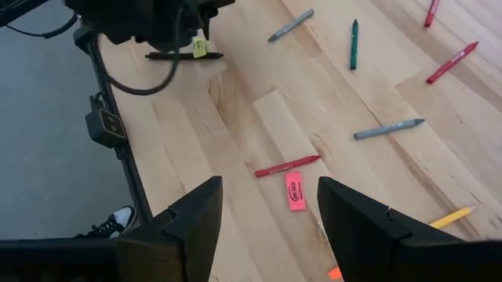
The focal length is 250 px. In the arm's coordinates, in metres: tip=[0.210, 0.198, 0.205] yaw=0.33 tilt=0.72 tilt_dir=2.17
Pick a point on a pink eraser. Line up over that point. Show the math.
Pink eraser: pixel (296, 192)
Going straight down, the gripper lands at: (297, 214)
Offset right in the image ≈ 0.000 m
Offset up in the image ≈ 0.027 m
Image right, in the arm's axes = (cos(yaw), sin(yaw)) = (cos(0.33), sin(0.33)) = (0.946, 0.324)
Image up, in the arm's axes = (-sin(yaw), cos(yaw)) = (-0.324, 0.946)
Move = offset right · image right + offset up · image up = 0.000 · (0.946, 0.324) + 0.027 · (-0.324, 0.946) = (-0.009, 0.026) m
Target = tip + move = (0.210, 0.198) + (-0.009, 0.026) = (0.201, 0.224) m
Length of the move = √((-0.009)² + 0.026²) = 0.028 m
Lined up before moving (within 0.02 m)? 0.028 ≥ 0.02, so no
